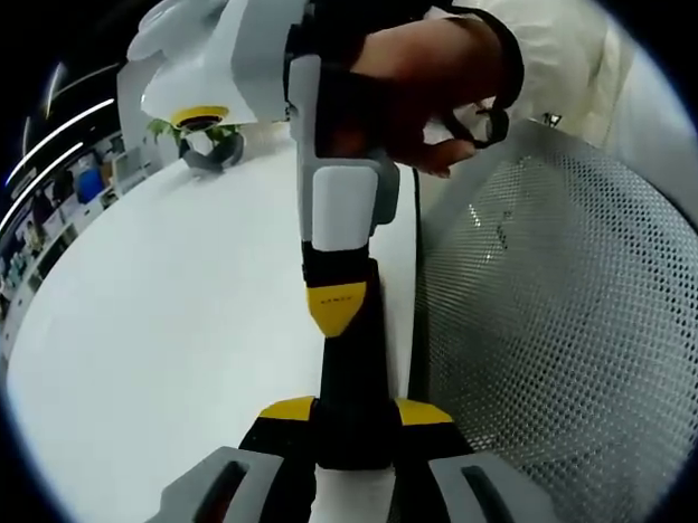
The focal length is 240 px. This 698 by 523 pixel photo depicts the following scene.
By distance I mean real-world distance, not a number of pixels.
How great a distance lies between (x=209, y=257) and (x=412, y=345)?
223 millimetres

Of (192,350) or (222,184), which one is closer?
(192,350)

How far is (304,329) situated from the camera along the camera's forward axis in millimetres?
159

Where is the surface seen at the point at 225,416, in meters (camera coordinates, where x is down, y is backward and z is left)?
(0.093, -0.107, 0.078)

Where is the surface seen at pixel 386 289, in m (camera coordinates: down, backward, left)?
(0.022, -0.183, -0.029)

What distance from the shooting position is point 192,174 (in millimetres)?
544

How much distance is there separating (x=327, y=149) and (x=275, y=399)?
0.13 metres

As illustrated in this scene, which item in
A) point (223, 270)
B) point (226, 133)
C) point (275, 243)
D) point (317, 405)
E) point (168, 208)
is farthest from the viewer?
point (226, 133)

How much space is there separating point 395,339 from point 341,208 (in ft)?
0.36

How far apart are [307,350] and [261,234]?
16.1cm

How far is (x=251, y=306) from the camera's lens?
0.18 meters

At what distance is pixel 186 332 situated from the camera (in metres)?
0.15

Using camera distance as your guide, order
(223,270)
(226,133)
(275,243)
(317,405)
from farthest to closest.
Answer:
(226,133), (275,243), (223,270), (317,405)

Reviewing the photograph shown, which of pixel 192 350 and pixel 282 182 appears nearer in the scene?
pixel 192 350

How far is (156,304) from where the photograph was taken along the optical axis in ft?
0.59

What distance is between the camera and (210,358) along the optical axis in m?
0.14

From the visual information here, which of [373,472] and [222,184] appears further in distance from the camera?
[222,184]

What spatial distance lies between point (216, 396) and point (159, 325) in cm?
10.2

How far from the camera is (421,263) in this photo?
216 mm

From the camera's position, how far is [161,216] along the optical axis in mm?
347

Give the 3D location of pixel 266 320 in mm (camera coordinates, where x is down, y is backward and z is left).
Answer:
(43, -166, 62)

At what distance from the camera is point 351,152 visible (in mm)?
62

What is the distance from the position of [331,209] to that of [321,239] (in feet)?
0.04
